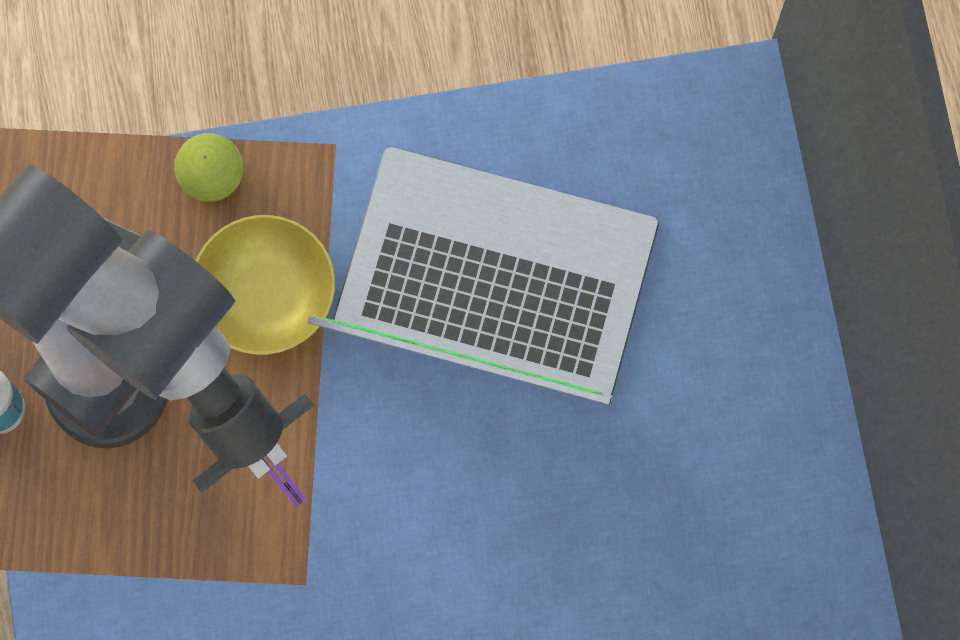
### Tell me the distance from the camera to the point at (425, 170). Tell me briefly.
269 cm or so.

### At what distance from the camera does the laptop at (496, 274) appear? Tell me briefly.
Close to 266 cm.

### How far is the point at (357, 315) from where the picture was taken? Tell me briefly.
Looks like 265 cm.

### Give the 3D distance separating the bowl at (269, 282) and the laptop at (496, 274). Tell me briefly.
25 cm

### Depth estimate for the bowl at (269, 282), please. Tell me briefly.
Around 267 cm.

### Of the two, the point at (542, 254) and the point at (226, 120), which one is farther back? Tell me briefly.
Looks like the point at (226, 120).

